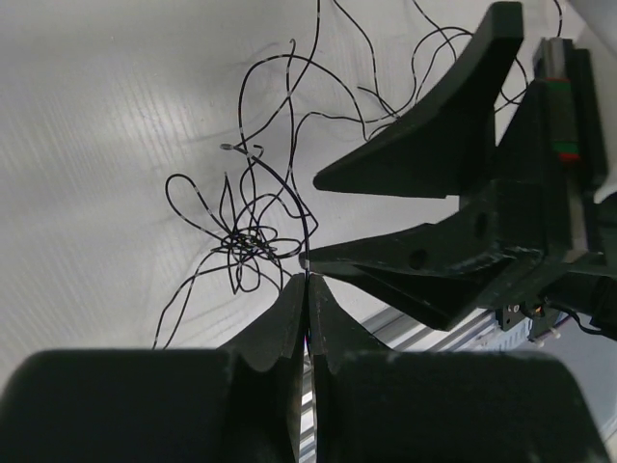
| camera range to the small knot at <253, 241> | 27 centimetres. |
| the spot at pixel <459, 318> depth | 17 centimetres. |
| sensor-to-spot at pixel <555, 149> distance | 11 centimetres. |
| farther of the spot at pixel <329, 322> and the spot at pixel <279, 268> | The spot at pixel <279, 268>. |
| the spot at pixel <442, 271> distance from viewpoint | 13 centimetres. |
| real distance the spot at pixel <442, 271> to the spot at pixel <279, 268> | 17 centimetres. |
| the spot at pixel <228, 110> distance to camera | 24 centimetres. |
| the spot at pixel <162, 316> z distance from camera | 25 centimetres. |
